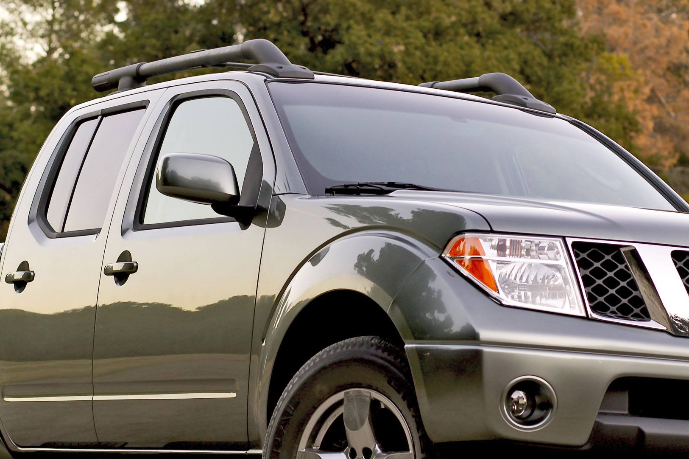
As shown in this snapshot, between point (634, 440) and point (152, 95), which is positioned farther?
point (152, 95)

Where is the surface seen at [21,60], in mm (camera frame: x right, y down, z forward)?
(-13473, -7049, 68047)

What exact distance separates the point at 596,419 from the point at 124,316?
7.76ft

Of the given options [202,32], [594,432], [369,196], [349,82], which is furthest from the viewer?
[202,32]

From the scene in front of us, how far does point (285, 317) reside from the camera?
5.71m

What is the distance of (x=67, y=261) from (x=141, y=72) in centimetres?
114

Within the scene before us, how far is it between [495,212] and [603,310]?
18.7 inches

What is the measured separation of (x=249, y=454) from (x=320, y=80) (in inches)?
65.4

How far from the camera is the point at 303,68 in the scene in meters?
6.82

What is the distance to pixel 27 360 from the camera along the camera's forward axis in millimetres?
7220

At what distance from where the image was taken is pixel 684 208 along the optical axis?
22.6 ft

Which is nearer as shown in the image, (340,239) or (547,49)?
(340,239)

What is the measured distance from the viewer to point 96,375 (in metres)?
6.72

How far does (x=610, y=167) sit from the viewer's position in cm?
701

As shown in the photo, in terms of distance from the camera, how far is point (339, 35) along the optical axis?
3270 centimetres

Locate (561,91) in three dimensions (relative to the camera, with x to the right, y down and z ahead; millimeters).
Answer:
(4837, -3078, 35793)

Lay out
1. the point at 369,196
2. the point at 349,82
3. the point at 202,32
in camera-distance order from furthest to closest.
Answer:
the point at 202,32, the point at 349,82, the point at 369,196

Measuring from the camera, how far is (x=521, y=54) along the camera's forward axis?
35.5 meters

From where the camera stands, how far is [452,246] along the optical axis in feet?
16.9

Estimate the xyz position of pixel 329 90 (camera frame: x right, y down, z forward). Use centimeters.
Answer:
(-6, -57, 668)

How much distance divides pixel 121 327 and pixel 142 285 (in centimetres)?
21

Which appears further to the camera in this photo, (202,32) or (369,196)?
(202,32)

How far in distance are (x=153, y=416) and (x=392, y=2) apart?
2823 cm
